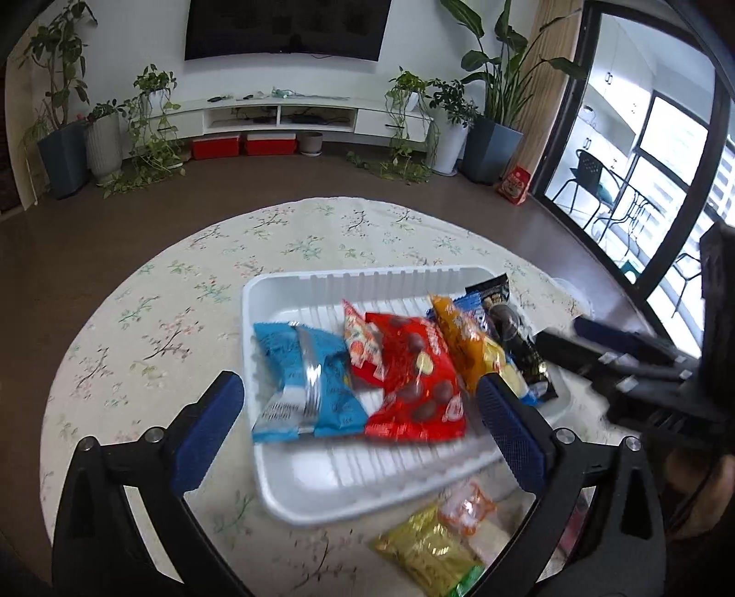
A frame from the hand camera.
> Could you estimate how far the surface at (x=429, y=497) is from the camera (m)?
Approx. 0.16 m.
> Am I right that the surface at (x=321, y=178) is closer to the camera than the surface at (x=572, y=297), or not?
No.
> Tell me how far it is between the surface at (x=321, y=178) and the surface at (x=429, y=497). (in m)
Approx. 1.64 m.
